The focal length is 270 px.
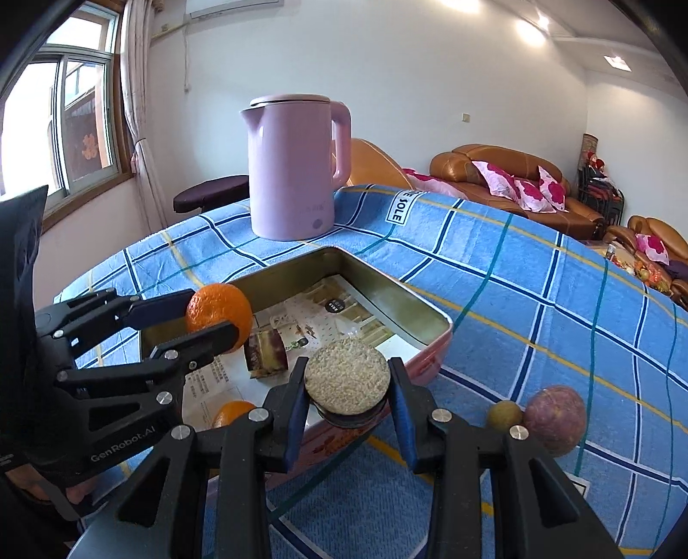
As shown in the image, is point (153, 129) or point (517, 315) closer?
point (517, 315)

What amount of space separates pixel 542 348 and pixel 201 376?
30.4 centimetres

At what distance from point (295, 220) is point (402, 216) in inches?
6.13

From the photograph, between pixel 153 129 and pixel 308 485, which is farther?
pixel 153 129

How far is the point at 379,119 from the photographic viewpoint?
6.153 feet

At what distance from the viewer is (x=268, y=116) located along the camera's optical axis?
275mm

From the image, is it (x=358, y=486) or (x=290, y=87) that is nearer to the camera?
(x=358, y=486)

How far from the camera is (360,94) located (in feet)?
5.628

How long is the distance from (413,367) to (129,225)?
7.061ft

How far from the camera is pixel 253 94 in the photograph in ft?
4.959

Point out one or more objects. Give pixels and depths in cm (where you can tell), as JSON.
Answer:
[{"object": "round purple fruit", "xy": [555, 419], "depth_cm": 10.7}, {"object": "tall pink kettle", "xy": [293, 172], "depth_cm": 32.7}, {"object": "small orange", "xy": [232, 413]}, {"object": "small yellowish fruit", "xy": [503, 415], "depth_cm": 13.4}, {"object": "halved dark fruit", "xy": [347, 376], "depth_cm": 9.8}]

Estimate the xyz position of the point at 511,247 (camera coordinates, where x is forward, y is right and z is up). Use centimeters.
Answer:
(28.3, 20.7, 6.1)

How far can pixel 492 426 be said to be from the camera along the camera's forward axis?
0.137 meters

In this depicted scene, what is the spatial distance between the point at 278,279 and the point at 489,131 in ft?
9.652

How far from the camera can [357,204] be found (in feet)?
1.402

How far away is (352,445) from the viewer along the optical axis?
0.147 m

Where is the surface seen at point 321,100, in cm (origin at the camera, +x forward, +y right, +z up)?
(28.8, -3.5, 26.7)

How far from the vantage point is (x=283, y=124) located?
0.282 metres
